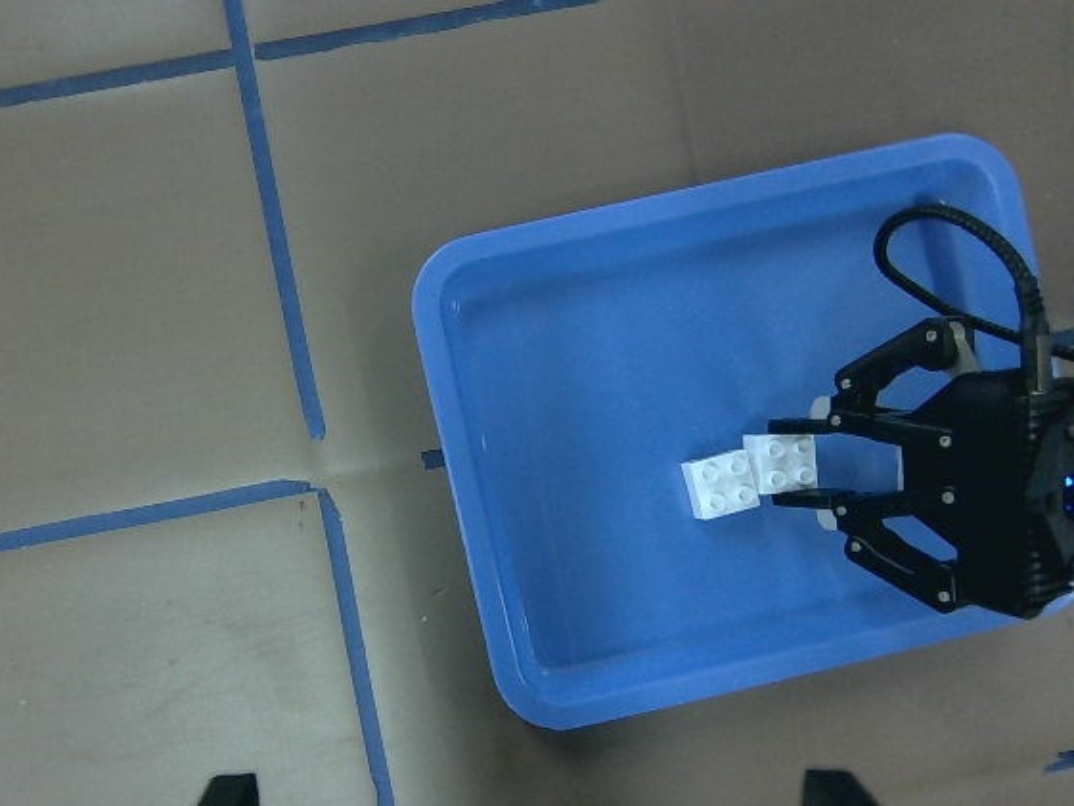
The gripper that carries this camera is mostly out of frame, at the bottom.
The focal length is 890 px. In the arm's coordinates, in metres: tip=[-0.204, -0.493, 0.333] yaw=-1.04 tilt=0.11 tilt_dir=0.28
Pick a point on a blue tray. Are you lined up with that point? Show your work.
Blue tray: pixel (604, 345)
Going straight down, the gripper lands at: (475, 573)
Offset right in the picture ≈ 0.076 m
Offset up in the picture ≈ 0.124 m
Picture right, in the arm's axes = (cos(yaw), sin(yaw)) = (cos(-1.04), sin(-1.04)) = (0.506, -0.862)
Picture up, in the arm's axes = (-sin(yaw), cos(yaw)) = (0.862, 0.506)
Move = offset right * picture right + offset up * picture up = 0.076 * (0.506, -0.862) + 0.124 * (0.862, 0.506) = (0.145, -0.003) m
Target = tip + move = (-0.204, -0.493) + (0.145, -0.003) = (-0.059, -0.496) m
Distance to move = sqrt(0.145^2 + (-0.003)^2) = 0.145 m
Lined up (within 0.02 m)? 0.145 >= 0.02, so no
